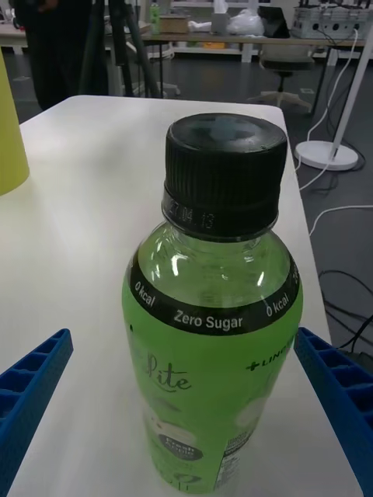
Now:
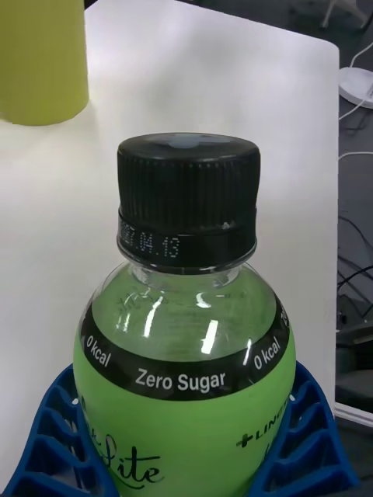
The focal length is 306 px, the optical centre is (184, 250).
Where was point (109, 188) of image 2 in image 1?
[36, 252]
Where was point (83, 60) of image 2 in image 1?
[14, 134]
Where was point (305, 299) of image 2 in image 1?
hidden
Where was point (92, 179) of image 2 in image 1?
[17, 246]
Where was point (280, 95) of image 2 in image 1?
hidden
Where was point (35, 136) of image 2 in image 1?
out of view
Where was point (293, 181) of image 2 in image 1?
hidden
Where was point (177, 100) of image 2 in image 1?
[123, 164]
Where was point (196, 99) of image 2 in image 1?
[143, 161]
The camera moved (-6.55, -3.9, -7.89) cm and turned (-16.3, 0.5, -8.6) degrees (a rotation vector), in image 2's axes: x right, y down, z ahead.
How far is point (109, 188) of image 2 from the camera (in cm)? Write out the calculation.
In image 1: (36, 252)
Lens distortion: small
With the camera's turn undone = (36, 252) rotated by (16.3, -0.5, 8.6) degrees = (33, 139)
Disparity in x = 33 - 109 = -76 px
Pixels from centre = 33 - 184 = -151 px
Depth = (focal length * move right - pixels from centre * move ahead) / disparity = (306 * (-6.55) - (-151) * (-7.89)) / (-76) = (-2004.3 - 1191.39) / (-76) = -3195.69 / (-76) = 42.0 cm
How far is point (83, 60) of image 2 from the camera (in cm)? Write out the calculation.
In image 1: (14, 134)
Lens distortion: small
With the camera's turn undone = (14, 134) rotated by (16.3, -0.5, 8.6) degrees = (9, -13)
Disparity in x = 9 - 83 = -74 px
Pixels from centre = 9 - 184 = -175 px
Depth = (focal length * move right - pixels from centre * move ahead) / disparity = (306 * (-6.55) - (-175) * (-7.89)) / (-74) = (-2004.3 - 1380.75) / (-74) = -3385.05 / (-74) = 45.7 cm
